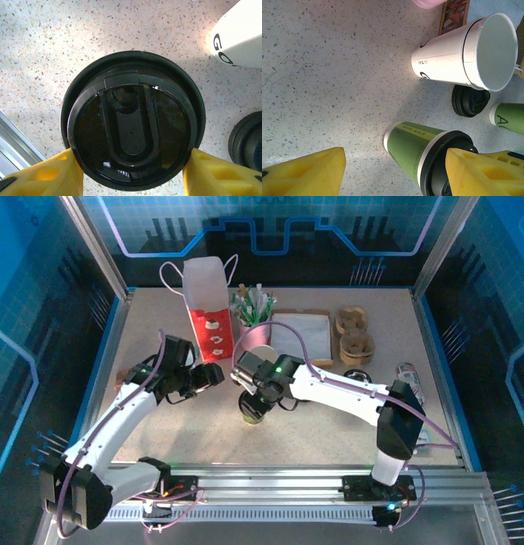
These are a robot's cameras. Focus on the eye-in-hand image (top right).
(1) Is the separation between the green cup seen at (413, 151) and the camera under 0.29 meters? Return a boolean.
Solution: true
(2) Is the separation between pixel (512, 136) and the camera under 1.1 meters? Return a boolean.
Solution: true
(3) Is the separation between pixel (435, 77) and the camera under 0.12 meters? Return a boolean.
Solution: false
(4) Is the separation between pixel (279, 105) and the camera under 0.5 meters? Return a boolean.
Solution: true
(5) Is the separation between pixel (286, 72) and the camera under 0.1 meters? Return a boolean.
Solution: false
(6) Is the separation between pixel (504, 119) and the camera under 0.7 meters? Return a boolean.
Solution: true
